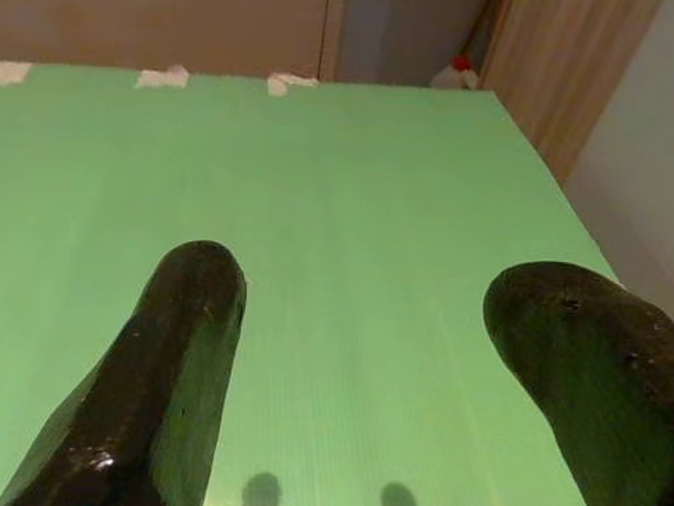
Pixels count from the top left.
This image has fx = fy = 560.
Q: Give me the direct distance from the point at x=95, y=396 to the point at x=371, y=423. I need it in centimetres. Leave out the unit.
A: 25.1
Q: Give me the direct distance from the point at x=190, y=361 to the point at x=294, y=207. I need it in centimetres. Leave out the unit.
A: 36.4
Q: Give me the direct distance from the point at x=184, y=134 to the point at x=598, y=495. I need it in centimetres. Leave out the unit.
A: 46.7
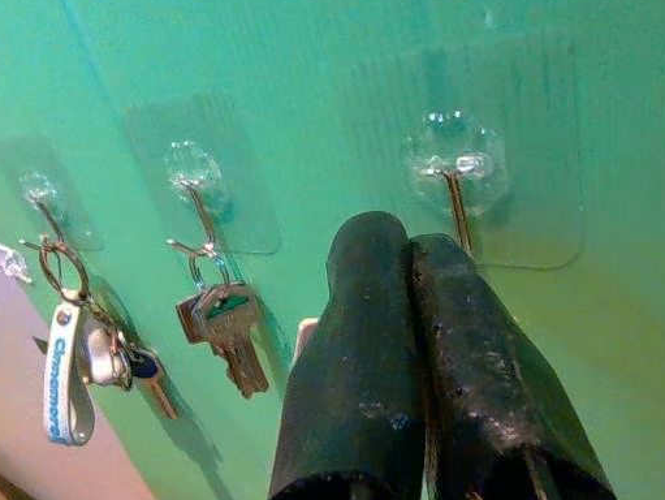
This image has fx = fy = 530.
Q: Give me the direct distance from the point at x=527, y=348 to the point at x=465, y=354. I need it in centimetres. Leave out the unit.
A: 0.9
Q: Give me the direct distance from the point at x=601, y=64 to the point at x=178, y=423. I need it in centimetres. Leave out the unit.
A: 29.3
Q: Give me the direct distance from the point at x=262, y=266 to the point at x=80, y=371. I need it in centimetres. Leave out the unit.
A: 14.5
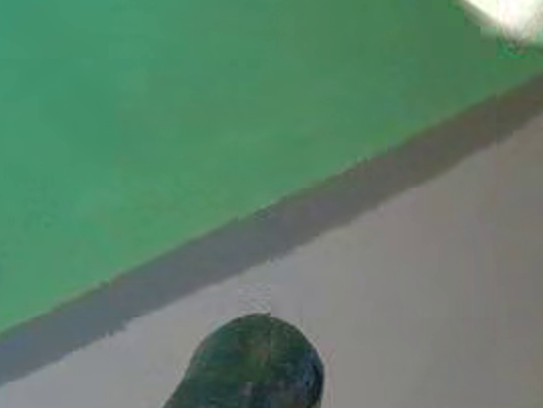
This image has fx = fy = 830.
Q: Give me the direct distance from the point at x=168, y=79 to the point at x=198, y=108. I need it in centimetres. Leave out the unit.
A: 2.1
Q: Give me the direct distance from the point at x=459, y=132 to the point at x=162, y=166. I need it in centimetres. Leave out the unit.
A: 19.3
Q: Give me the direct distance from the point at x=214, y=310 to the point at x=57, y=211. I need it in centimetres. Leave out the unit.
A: 11.5
